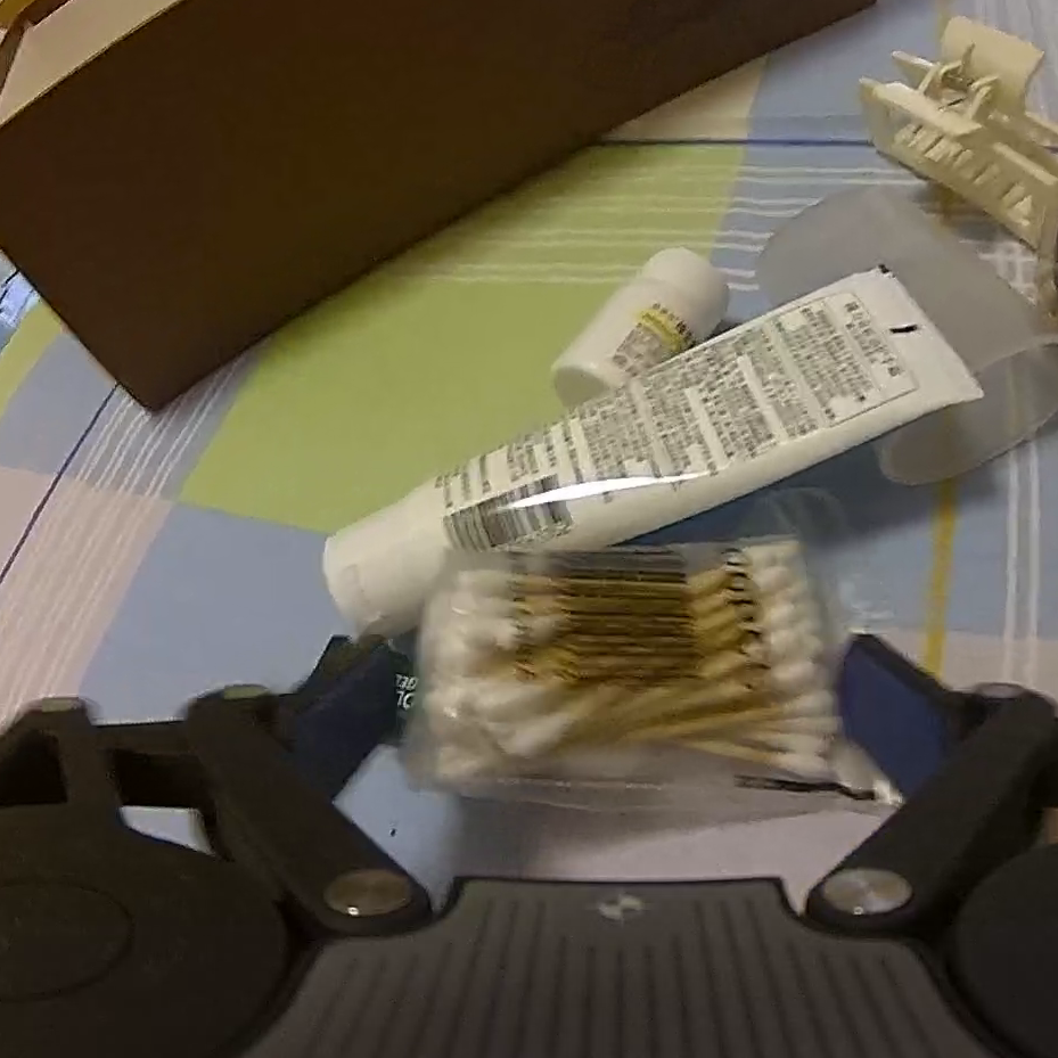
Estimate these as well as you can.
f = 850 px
Would shifting the small white bottle located at (644, 319) a little to the left in the picture bring it closer to the frosted cup there? no
A vertical partition drawn in the image halfway between the white tube and the frosted cup splits the picture in two. Which part holds the frosted cup: right or left? right
